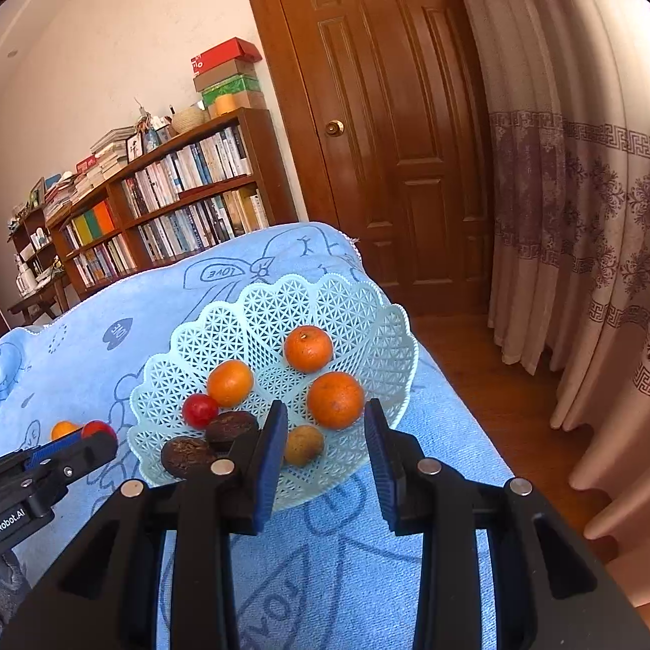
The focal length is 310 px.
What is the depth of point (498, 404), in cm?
93.0
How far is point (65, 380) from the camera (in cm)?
32.8
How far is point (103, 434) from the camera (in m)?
0.131
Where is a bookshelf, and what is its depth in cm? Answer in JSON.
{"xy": [268, 177], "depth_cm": 105.5}
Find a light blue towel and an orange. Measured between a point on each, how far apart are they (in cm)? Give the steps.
Light blue towel: pixel (327, 576), depth ~ 12.5 cm
Orange: pixel (335, 398), depth ~ 19.0 cm
Gap in the image plane ~ 8.9 cm
Depth gap = 19.0 - 12.5 = 6.5 cm
Distance = sqrt(gap in the image plane**2 + depth gap**2) = sqrt(8.9**2 + 6.5**2) = 11.0 cm
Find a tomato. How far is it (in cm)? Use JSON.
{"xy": [199, 409], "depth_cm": 21.0}
